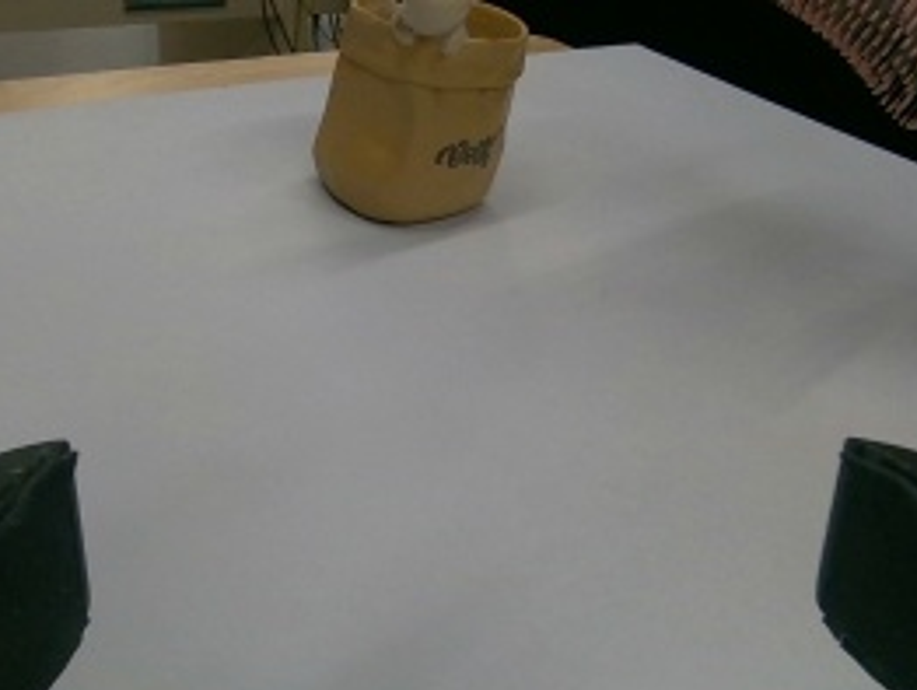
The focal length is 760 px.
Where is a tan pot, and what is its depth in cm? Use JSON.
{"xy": [411, 145], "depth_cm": 30.6}
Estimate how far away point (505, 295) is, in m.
0.304
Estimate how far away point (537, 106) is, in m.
0.484
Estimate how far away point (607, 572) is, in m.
0.205
